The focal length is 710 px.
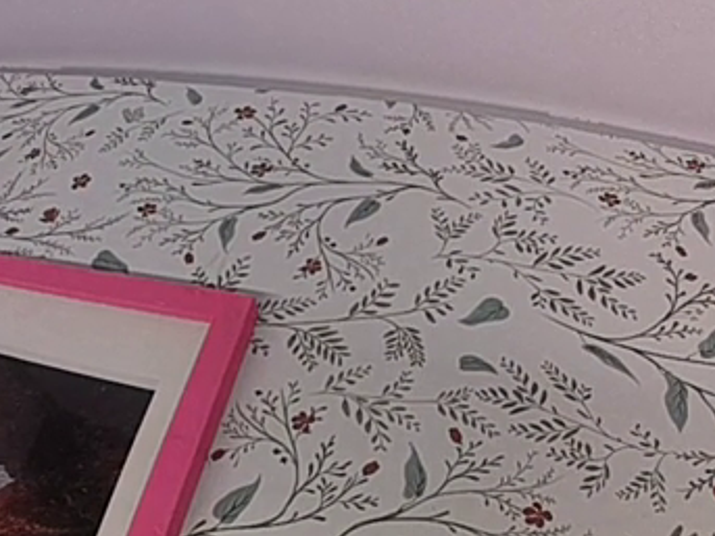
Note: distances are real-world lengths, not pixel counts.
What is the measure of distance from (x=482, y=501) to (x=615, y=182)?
0.27 metres

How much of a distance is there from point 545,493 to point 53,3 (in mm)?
598

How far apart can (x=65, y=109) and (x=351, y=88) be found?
0.26 meters

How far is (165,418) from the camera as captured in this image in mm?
383

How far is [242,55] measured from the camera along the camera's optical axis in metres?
0.61

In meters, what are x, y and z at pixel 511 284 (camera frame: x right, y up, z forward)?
(0.099, -0.010, 0.448)

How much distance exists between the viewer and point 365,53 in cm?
57.9

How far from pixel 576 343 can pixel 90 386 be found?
0.29 m

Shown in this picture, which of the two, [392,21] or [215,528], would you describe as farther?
[392,21]

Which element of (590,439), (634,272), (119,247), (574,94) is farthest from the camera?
(574,94)

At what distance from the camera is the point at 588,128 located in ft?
1.80

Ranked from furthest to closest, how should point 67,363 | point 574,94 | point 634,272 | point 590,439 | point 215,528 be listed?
point 574,94, point 634,272, point 67,363, point 590,439, point 215,528

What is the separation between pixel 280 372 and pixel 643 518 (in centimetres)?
22.2

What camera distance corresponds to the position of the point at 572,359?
0.41 m

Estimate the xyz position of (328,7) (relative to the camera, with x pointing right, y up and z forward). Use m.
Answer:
(-0.023, 0.212, 0.553)

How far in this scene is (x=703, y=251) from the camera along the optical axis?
1.510 ft

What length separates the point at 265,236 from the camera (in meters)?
0.48

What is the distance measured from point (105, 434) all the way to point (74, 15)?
43.2cm

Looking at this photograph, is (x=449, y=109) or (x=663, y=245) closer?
(x=663, y=245)

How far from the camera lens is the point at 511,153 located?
532 millimetres

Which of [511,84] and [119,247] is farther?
[511,84]

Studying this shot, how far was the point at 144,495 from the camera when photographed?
1.138 ft

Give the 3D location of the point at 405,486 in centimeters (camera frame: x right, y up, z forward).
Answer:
(2.6, -11.5, 36.2)
